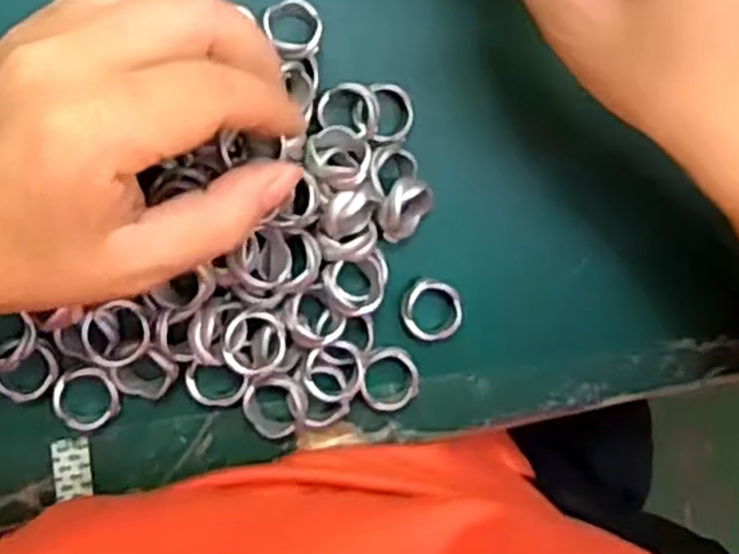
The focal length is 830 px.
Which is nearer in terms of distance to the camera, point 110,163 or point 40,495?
point 110,163

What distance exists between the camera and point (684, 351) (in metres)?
0.347

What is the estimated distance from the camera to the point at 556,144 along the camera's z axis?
12.89 inches

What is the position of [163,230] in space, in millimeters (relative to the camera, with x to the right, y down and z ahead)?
(-56, -13, 226)

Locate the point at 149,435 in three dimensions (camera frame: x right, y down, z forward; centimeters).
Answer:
(-8.1, 5.6, 31.3)

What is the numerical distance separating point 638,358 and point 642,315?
17 millimetres

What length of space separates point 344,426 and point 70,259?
0.144m

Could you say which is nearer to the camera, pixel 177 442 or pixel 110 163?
pixel 110 163

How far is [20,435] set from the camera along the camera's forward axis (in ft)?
0.997

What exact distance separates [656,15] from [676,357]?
166 mm

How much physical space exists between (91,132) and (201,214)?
0.043 m

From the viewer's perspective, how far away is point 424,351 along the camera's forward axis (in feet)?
1.072

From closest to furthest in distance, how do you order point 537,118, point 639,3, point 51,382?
1. point 639,3
2. point 51,382
3. point 537,118

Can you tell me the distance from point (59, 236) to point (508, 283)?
0.591 ft

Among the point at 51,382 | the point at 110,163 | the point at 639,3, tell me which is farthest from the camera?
the point at 51,382

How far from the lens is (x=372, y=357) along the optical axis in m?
0.314

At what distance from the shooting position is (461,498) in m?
0.299

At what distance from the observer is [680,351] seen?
34.7 centimetres

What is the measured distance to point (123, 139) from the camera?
200 millimetres

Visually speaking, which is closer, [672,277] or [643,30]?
[643,30]

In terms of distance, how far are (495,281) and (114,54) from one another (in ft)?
0.597

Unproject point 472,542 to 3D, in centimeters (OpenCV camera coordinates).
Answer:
(3.1, 7.9, 27.6)

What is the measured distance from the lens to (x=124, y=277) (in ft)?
0.738
